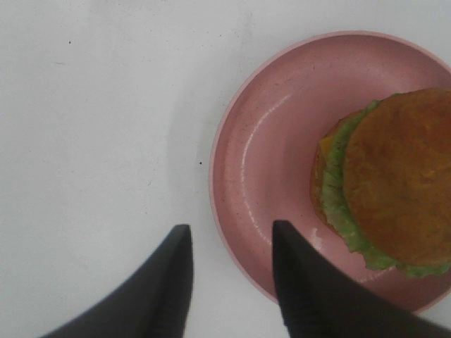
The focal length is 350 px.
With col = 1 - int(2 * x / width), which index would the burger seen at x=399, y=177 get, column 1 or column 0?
Column 0
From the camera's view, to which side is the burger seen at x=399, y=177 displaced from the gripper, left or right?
Right
